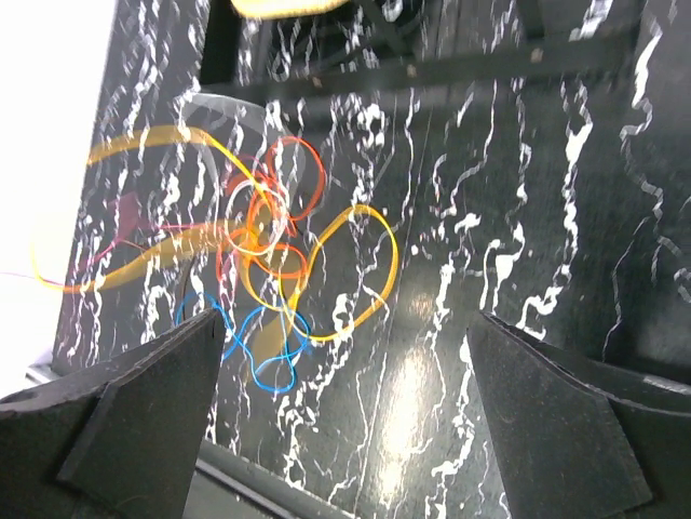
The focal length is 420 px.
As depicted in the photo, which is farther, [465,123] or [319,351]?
[319,351]

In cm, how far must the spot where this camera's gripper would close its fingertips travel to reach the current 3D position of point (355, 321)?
26.5

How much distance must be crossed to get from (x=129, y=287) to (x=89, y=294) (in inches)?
4.16

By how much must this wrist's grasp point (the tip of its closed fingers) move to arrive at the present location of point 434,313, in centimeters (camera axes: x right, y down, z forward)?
(7.6, 2.4, 22.3)

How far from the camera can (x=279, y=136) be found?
0.484 m

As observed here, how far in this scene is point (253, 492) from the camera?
0.461m

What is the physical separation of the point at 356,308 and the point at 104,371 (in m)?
0.327

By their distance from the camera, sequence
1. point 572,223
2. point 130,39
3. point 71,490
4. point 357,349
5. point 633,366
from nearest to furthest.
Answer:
1. point 71,490
2. point 633,366
3. point 572,223
4. point 357,349
5. point 130,39

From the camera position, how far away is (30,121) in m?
0.672

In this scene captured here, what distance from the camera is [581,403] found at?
7.7 cm

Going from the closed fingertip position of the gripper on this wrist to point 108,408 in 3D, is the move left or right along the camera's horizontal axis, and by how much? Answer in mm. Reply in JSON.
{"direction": "left", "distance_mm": 43}

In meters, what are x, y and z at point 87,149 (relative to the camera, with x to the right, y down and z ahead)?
(-0.436, -0.190, 0.696)

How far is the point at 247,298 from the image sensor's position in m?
0.485

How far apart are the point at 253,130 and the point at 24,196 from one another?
0.453 meters

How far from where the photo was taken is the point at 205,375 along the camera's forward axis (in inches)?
5.10

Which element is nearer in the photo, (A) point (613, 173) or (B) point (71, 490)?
(B) point (71, 490)

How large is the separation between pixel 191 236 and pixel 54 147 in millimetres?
372

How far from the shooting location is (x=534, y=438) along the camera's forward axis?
3.82 inches

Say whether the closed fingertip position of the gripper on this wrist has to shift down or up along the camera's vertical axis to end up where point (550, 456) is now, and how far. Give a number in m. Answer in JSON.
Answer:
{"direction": "down", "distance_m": 0.022}

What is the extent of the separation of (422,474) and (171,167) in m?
0.491

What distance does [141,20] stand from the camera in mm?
651

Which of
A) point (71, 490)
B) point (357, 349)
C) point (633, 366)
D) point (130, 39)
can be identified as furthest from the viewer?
point (130, 39)

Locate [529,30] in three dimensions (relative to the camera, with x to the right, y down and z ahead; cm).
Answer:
(12.0, -15.5, 27.9)

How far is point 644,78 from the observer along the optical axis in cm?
30.9

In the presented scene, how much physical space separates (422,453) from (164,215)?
44.5 centimetres

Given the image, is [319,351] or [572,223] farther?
[319,351]

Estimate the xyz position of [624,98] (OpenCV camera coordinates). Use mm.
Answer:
(206, -124, 314)
